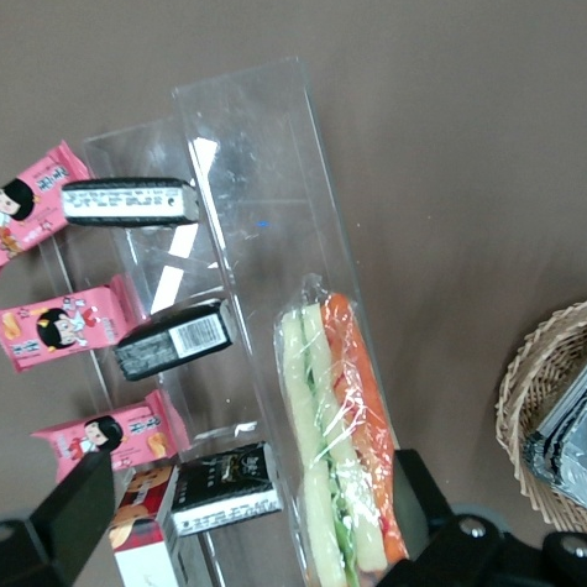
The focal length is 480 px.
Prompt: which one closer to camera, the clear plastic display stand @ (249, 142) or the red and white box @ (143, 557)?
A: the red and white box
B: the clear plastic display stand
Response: B

